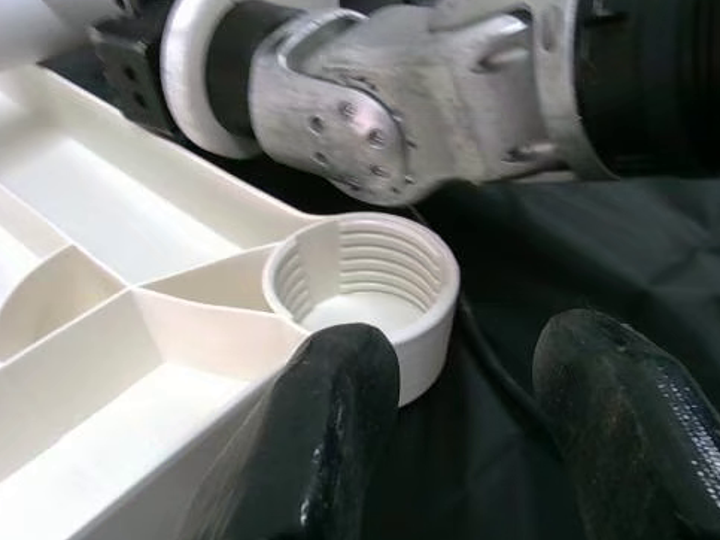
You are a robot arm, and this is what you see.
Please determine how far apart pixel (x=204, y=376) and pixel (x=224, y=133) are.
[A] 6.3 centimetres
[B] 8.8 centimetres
[B]
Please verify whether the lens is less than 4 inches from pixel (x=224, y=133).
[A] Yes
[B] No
[B]
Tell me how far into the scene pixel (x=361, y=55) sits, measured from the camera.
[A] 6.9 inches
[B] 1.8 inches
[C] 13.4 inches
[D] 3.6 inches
[A]
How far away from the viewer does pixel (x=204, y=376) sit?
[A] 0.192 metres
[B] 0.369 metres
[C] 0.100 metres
[A]
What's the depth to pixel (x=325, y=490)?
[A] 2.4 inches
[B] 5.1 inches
[A]
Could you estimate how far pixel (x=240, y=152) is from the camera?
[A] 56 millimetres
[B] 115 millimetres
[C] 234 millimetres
[C]
